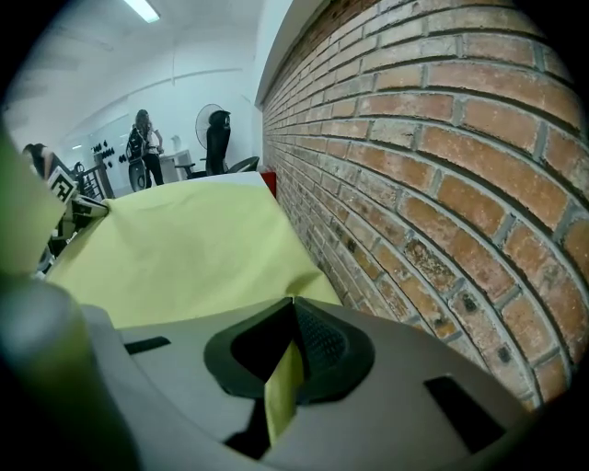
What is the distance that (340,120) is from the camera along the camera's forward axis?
1.129 ft

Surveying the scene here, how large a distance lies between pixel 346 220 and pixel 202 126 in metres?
2.83

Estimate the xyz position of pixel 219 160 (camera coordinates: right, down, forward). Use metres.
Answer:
(-0.865, -0.815, 1.386)

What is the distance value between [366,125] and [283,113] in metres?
0.89

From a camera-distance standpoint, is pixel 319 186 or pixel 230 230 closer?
pixel 230 230

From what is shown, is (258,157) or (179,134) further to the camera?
(179,134)

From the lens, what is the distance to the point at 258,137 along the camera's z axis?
2279 mm

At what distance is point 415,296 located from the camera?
20.7cm

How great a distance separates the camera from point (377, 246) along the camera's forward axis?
0.990ft

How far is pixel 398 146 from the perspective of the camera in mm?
207

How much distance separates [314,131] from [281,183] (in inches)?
28.73

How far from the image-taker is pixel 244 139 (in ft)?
7.39

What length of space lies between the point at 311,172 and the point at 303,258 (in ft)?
1.70

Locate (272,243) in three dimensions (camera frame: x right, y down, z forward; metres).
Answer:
(-0.029, 0.016, 0.183)

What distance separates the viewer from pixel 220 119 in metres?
1.12

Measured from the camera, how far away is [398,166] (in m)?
0.22

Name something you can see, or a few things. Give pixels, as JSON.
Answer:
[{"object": "cloth", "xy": [282, 391]}]

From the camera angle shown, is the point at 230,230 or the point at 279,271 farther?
the point at 230,230
